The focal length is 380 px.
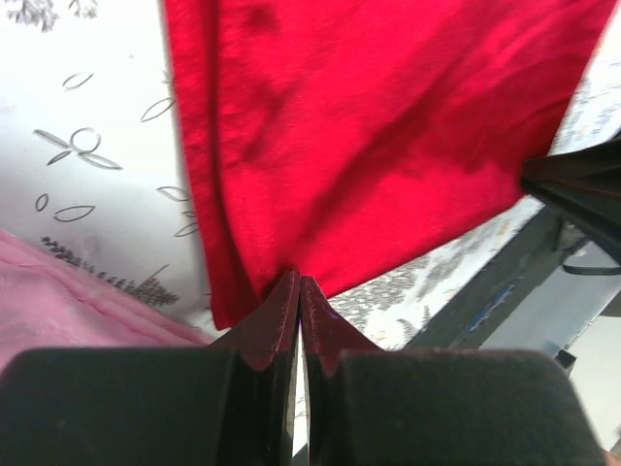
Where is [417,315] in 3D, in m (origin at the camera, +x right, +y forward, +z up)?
(0.080, 0.266, -0.055)

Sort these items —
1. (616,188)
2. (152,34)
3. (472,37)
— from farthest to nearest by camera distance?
1. (616,188)
2. (472,37)
3. (152,34)

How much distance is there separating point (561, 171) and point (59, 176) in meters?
0.25

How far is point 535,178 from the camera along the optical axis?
0.23m

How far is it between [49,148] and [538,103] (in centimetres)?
23.9

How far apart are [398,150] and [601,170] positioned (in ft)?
0.41

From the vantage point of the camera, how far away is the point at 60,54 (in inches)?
3.47

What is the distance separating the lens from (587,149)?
21.9cm

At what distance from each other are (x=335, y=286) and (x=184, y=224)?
0.08m

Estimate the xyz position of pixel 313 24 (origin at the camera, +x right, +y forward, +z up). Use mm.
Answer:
(3, 117, 66)

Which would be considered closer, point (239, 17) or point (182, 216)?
point (239, 17)

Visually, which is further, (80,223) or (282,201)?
(282,201)

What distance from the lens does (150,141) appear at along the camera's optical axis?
0.357ft

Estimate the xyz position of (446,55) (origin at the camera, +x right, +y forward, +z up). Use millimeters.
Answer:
(60, 157, 75)

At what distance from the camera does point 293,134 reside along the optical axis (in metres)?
0.13

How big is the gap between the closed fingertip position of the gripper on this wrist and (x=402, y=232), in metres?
0.07

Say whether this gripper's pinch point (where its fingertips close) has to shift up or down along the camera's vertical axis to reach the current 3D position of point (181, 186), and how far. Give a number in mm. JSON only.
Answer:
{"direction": "up", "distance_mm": 34}

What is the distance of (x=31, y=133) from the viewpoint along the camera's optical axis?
3.61 inches

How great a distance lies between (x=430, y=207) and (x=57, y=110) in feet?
0.53

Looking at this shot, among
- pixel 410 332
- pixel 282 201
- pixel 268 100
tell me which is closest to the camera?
pixel 268 100

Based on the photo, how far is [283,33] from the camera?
4.44 inches

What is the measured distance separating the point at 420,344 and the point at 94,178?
25.9cm

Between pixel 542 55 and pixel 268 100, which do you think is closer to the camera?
pixel 268 100

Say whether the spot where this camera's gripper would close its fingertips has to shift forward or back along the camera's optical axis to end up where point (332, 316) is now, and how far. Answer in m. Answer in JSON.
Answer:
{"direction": "back", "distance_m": 0.051}

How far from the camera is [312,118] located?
13.3cm

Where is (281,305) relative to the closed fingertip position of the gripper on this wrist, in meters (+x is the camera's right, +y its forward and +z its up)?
(-0.004, -0.043, -0.001)

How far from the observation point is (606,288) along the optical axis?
681 millimetres
